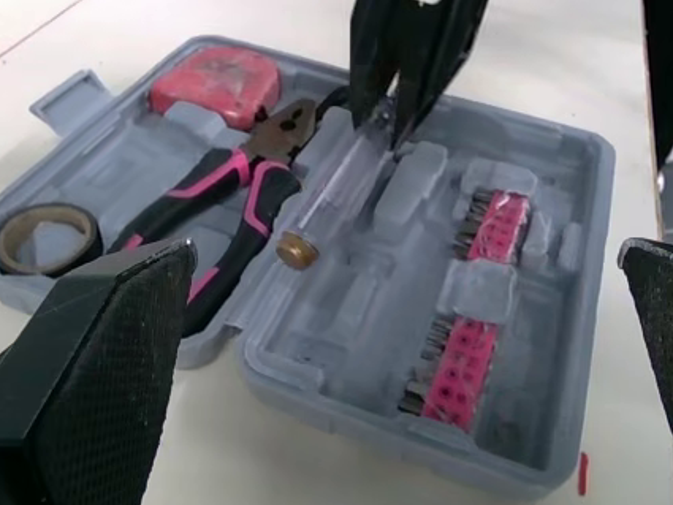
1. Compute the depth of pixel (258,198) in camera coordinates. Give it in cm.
Close to 27 cm.
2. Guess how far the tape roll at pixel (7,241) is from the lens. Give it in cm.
Roughly 26 cm from the viewpoint.
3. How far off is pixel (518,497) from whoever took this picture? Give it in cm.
19 cm or so.
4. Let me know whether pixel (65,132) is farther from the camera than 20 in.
no
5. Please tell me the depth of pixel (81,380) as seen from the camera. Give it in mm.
Somewhere near 65 mm.
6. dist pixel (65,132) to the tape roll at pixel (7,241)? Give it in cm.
approx 7 cm
